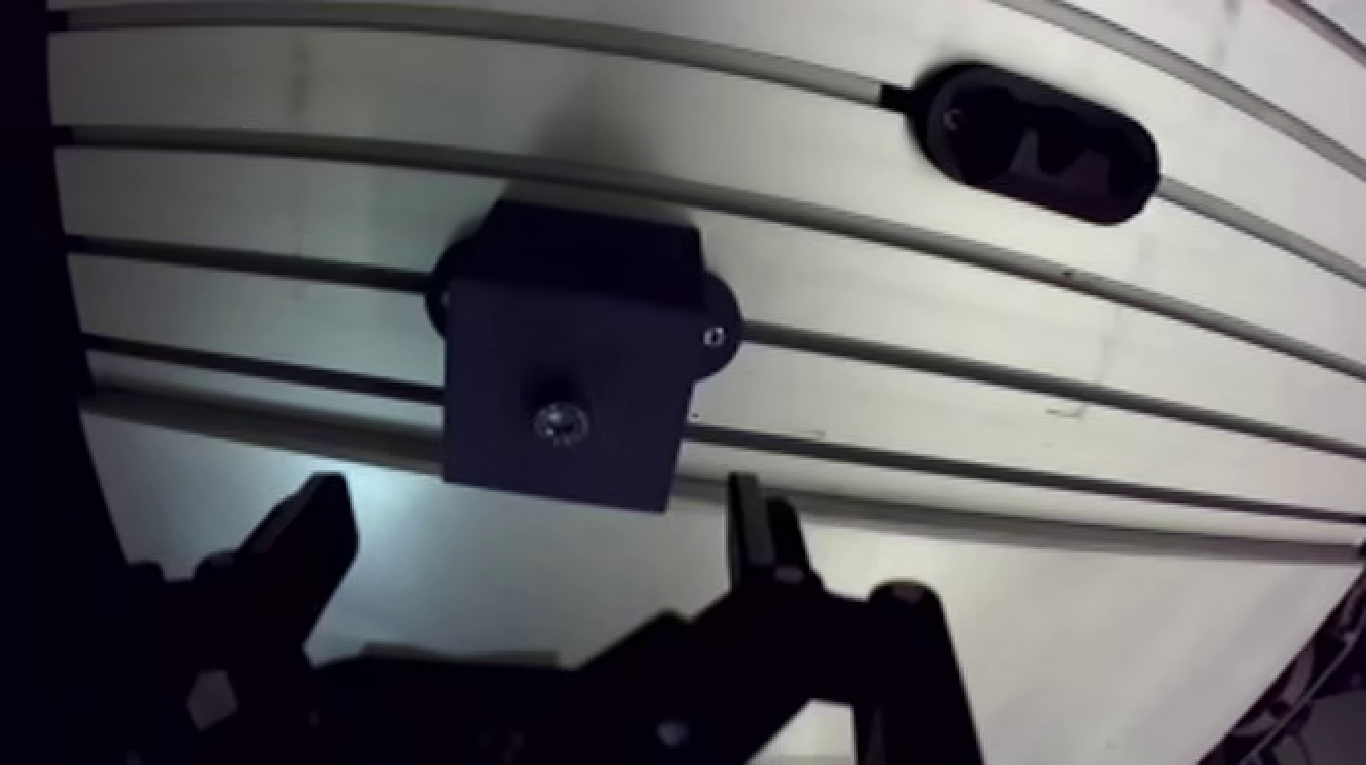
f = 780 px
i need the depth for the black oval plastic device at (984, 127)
24.3 centimeters

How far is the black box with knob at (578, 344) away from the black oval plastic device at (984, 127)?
15.8 centimeters

